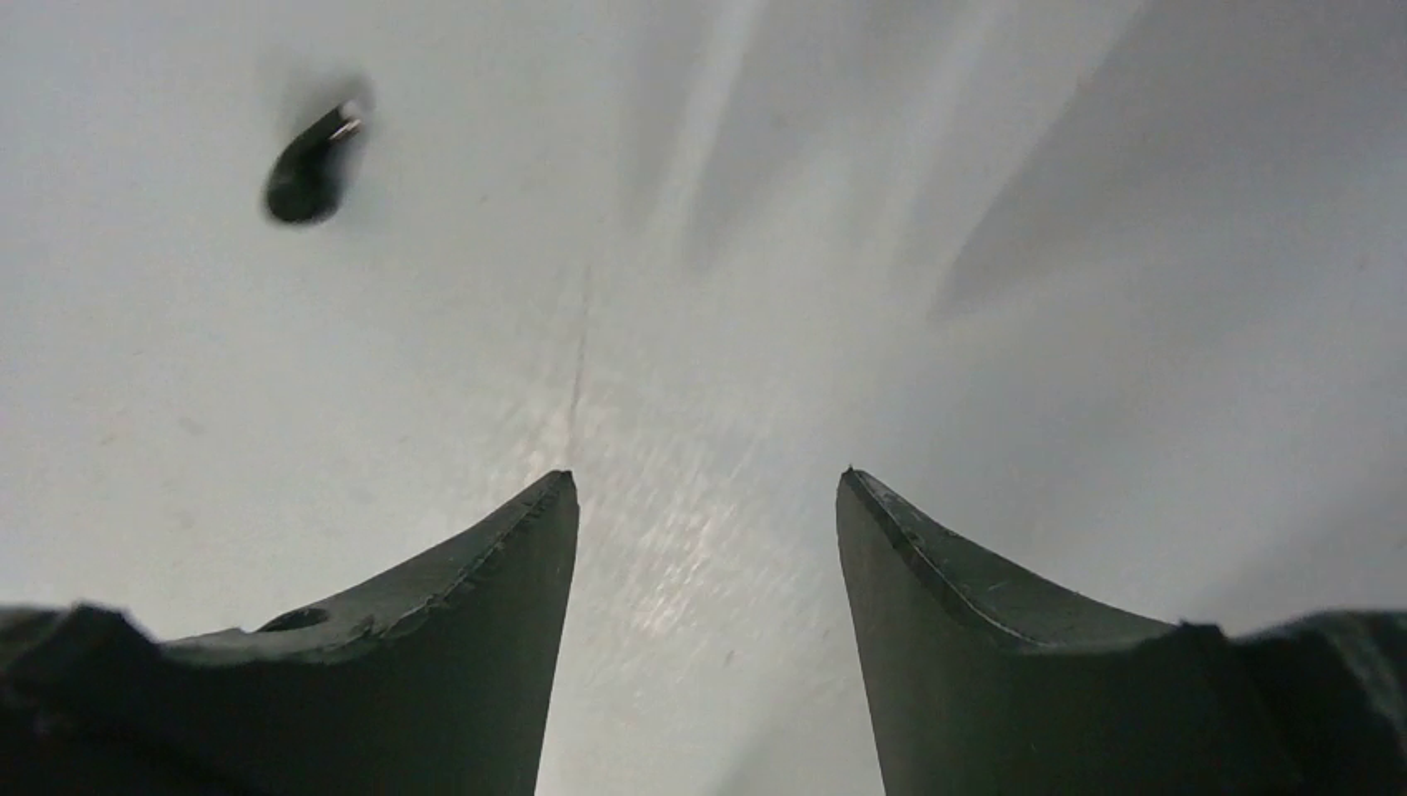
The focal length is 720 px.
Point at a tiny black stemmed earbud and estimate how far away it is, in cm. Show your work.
Position in the image: (301, 194)
Edge pixels: (294, 223), (327, 113)
Span in pixels = √((327 − 294)² + (223 − 113)²) = 115 px
Actual span ≈ 2.4 cm
Distance = focal length × actual span / span in pixels = 720 × 2.4 / 115 = 15.0 cm
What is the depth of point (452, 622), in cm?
7.6
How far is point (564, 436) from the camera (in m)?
0.196
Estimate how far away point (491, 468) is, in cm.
20.9
